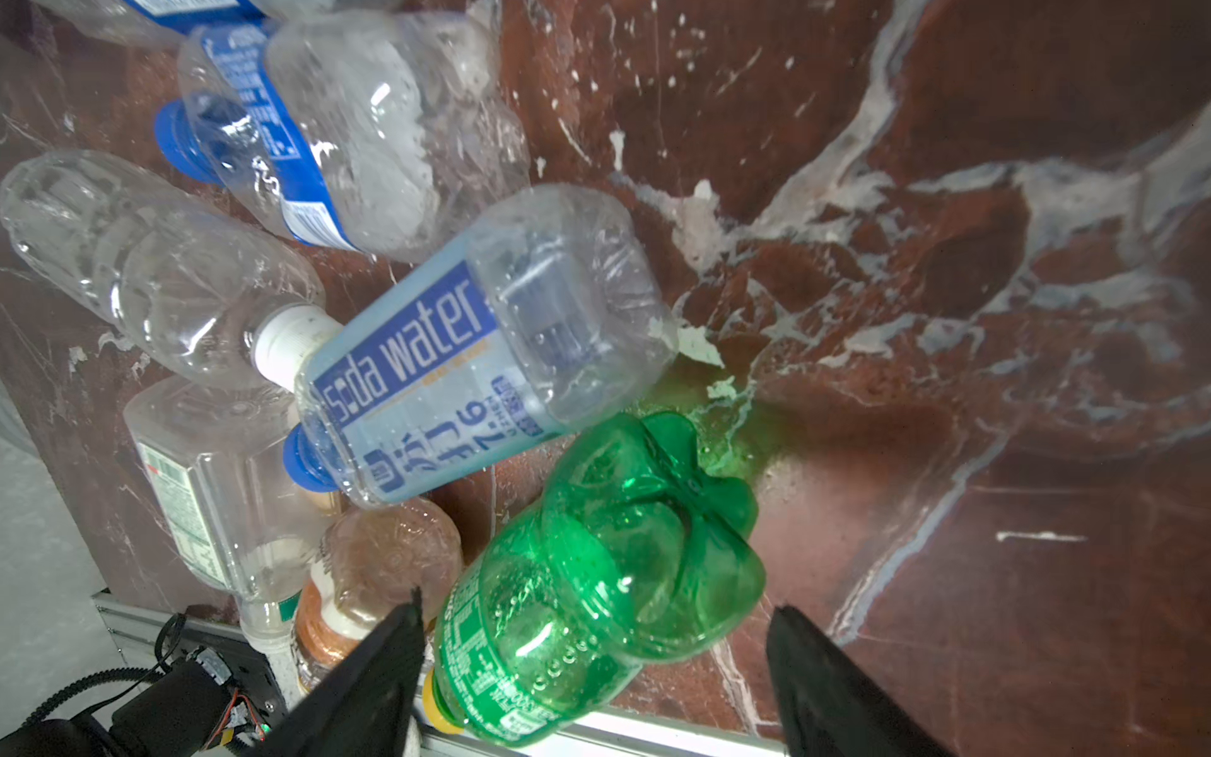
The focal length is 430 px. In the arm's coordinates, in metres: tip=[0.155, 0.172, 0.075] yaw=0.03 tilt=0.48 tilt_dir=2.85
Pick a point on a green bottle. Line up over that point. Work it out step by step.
Green bottle: pixel (620, 576)
Going straight down, the gripper lands at: (600, 598)
Offset right in the image ≈ 0.004 m
Offset up in the image ≈ 0.006 m
Image right, in the arm's axes = (cos(yaw), sin(yaw)) = (cos(0.03), sin(0.03)) = (1.000, 0.030)
Image up, in the arm's axes = (-sin(yaw), cos(yaw)) = (-0.030, 1.000)
Move = offset right × image right + offset up × image up = 0.004 × (1.000, 0.030) + 0.006 × (-0.030, 1.000) = (0.004, 0.006) m
New position = tip + move = (0.155, 0.172) + (0.004, 0.006) = (0.159, 0.178) m
Length of the move = √(0.004² + 0.006²) = 0.007 m
Lined up to begin with (within 0.02 m)? 0.007 < 0.02, so yes
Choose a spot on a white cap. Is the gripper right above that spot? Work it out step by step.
White cap: pixel (300, 327)
Going straight down, the gripper lands at: (600, 598)
Offset right in the image ≈ -0.131 m
Offset up in the image ≈ 0.046 m
Image right, in the arm's axes = (cos(yaw), sin(yaw)) = (cos(0.03), sin(0.03)) = (1.000, 0.030)
Image up, in the arm's axes = (-sin(yaw), cos(yaw)) = (-0.030, 1.000)
Move = offset right × image right + offset up × image up = -0.131 × (1.000, 0.030) + 0.046 × (-0.030, 1.000) = (-0.132, 0.042) m
New position = tip + move = (0.155, 0.172) + (-0.132, 0.042) = (0.023, 0.214) m
Length of the move = √((-0.132)² + 0.042²) = 0.139 m
Lined up (within 0.02 m)? 0.139 ≥ 0.02, so no
